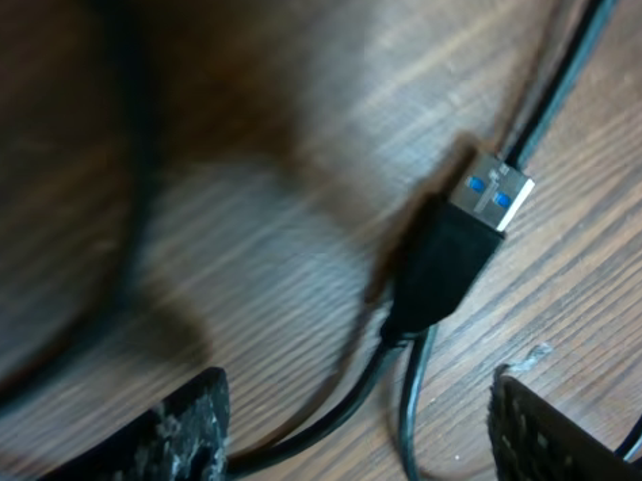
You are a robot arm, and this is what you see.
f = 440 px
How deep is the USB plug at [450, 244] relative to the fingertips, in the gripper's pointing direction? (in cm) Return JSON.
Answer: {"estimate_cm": 1.3}
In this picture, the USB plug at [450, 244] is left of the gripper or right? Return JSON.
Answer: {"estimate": "right"}
